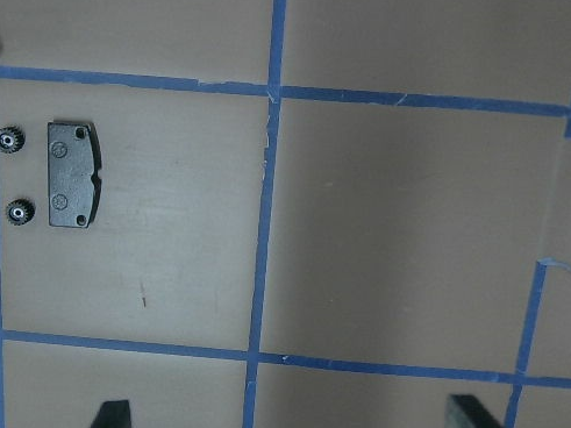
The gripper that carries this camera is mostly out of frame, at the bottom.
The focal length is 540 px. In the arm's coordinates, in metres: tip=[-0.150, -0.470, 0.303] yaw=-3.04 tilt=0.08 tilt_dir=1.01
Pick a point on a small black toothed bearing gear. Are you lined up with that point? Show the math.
Small black toothed bearing gear: pixel (11, 137)
Going straight down, the gripper lands at: (276, 222)
Gap right in the image: about -0.222 m
Gap up in the image: about 0.077 m
Image right, in the arm's axes = (cos(yaw), sin(yaw)) = (cos(-3.04), sin(-3.04)) = (-0.995, -0.101)
Image up, in the arm's axes = (-sin(yaw), cos(yaw)) = (0.101, -0.995)
Move = gap right * image right + gap up * image up = -0.222 * (-0.995, -0.101) + 0.077 * (0.101, -0.995) = (0.229, -0.054) m
New position = tip + move = (-0.150, -0.470) + (0.229, -0.054) = (0.079, -0.524) m
Distance to move = sqrt(0.229^2 + (-0.054)^2) = 0.235 m
Lined up (within 0.02 m)? 0.235 >= 0.02, so no
